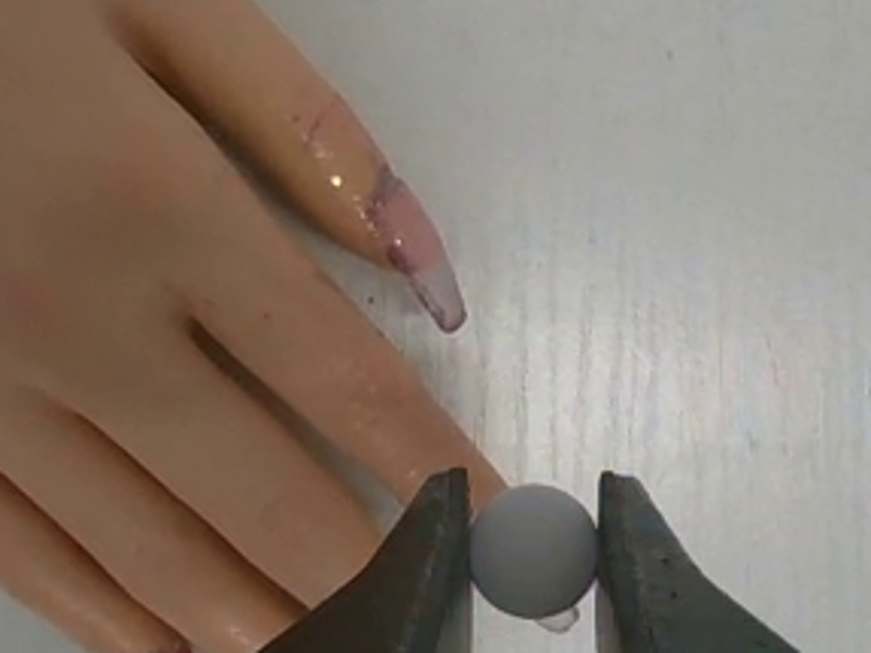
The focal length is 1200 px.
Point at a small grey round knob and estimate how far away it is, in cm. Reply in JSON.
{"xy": [532, 542], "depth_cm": 13.4}
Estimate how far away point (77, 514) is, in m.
0.173
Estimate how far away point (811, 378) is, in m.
0.219
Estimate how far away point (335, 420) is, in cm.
17.6
